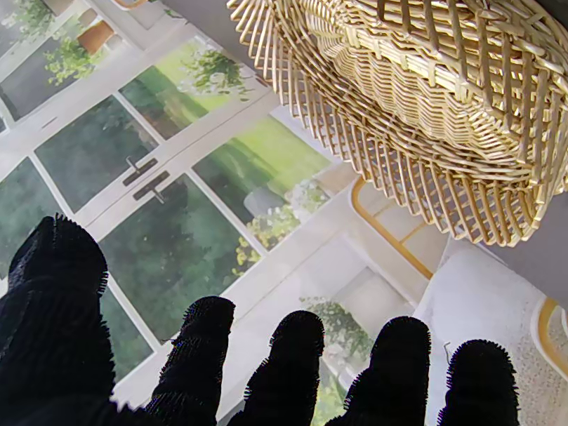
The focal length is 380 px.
**What depth does the camera see the point at <465, 17> at?
a: 40.1 centimeters
b: 9.9 centimeters
c: 4.9 centimeters
d: 19.9 centimeters**
d

**How far off is the point at <338, 208> from whoever took this picture?
a: 30.5 centimeters
b: 58.0 centimeters
c: 16.0 centimeters
d: 8.4 centimeters**
b

**Checking: how far is the point at <177, 274> from my camera right now?
a: 58.8 centimeters
b: 38.0 centimeters**
a

**please estimate depth for the point at <178, 150>
a: 32.0 centimeters
b: 68.6 centimeters**
b

